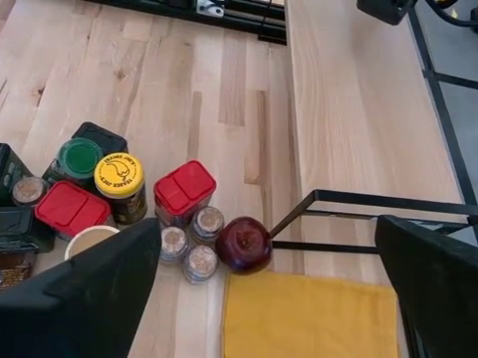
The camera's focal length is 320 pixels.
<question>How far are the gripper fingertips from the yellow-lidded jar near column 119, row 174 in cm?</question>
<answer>26.2 centimetres</answer>
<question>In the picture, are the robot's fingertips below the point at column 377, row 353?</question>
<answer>no</answer>
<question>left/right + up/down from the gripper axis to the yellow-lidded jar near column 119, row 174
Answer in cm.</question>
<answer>13.5 centimetres to the left and 5.8 centimetres down</answer>
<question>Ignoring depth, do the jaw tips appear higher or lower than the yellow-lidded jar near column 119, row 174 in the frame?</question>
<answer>lower</answer>
